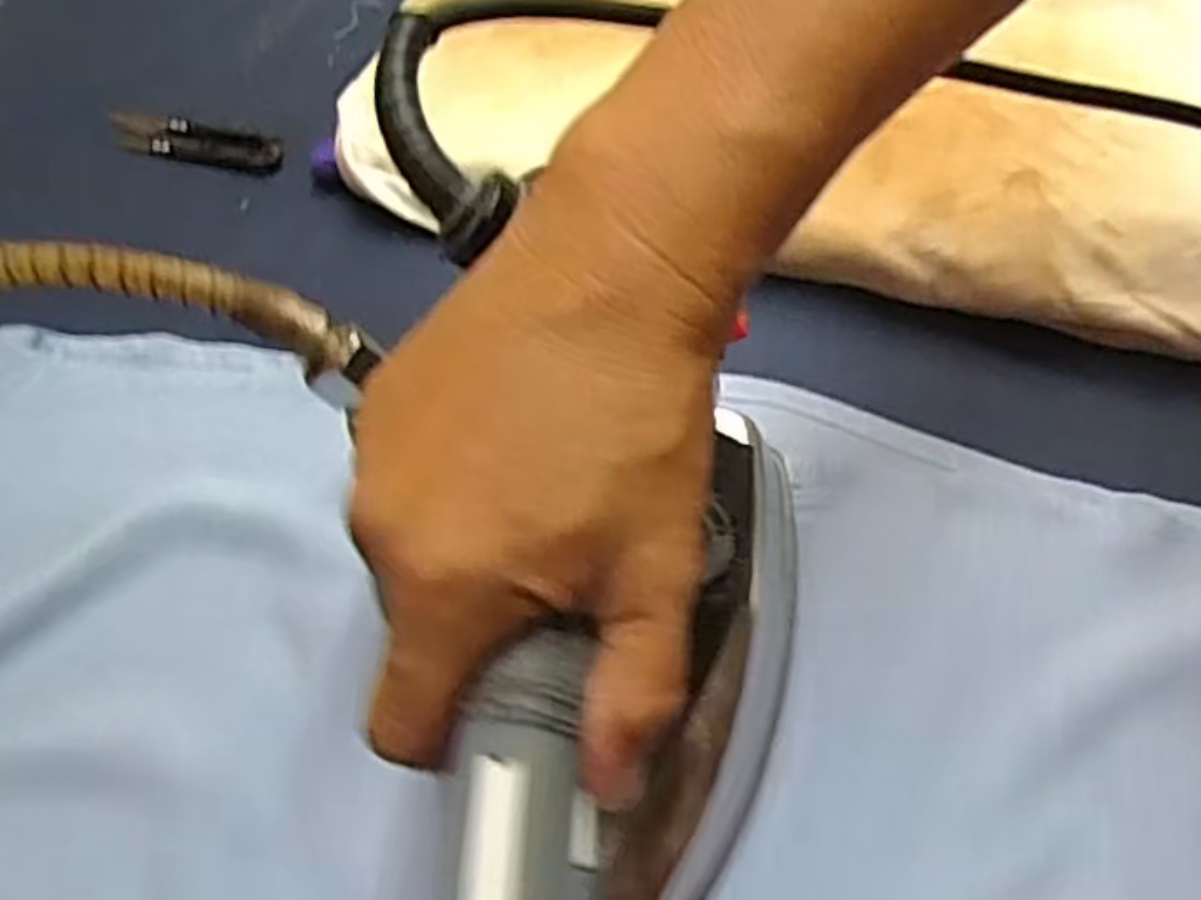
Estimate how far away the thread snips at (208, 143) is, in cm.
51.3
